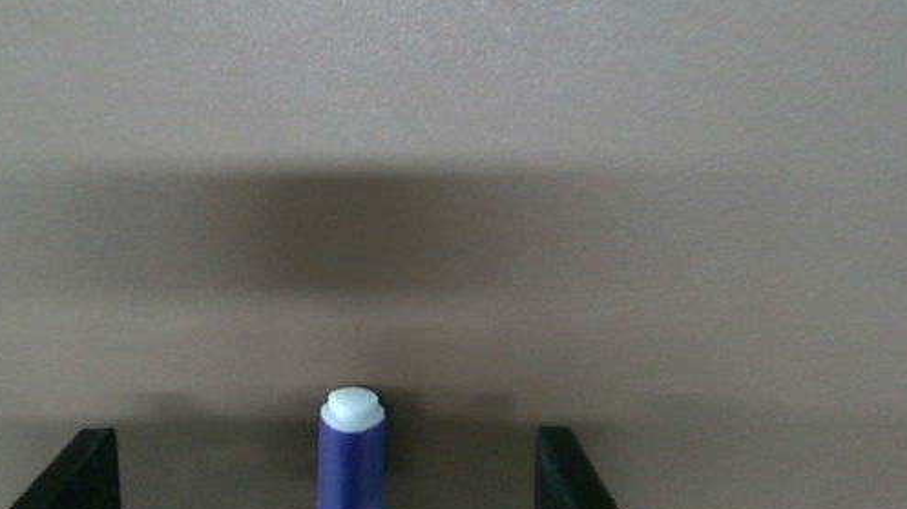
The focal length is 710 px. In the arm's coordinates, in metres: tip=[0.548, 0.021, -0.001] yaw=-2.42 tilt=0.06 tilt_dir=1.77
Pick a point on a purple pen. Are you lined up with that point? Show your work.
Purple pen: pixel (353, 508)
Where the gripper would land: (328, 444)
Error right in the image ≈ 0.006 m
Error up in the image ≈ -0.013 m
Image right, in the arm's axes = (cos(yaw), sin(yaw)) = (cos(-2.42), sin(-2.42)) = (-0.751, -0.661)
Image up, in the arm's axes = (-sin(yaw), cos(yaw)) = (0.661, -0.751)
Move = error right × image right + error up × image up = 0.006 × (-0.751, -0.661) + (-0.013) × (0.661, -0.751) = (-0.013, 0.006) m
Goal = tip + move = (0.548, 0.021) + (-0.013, 0.006) = (0.535, 0.027) m
Distance to move = √((-0.013)² + 0.006²) = 0.014 m
Lined up (within 0.02 m)? 0.014 < 0.02, so yes
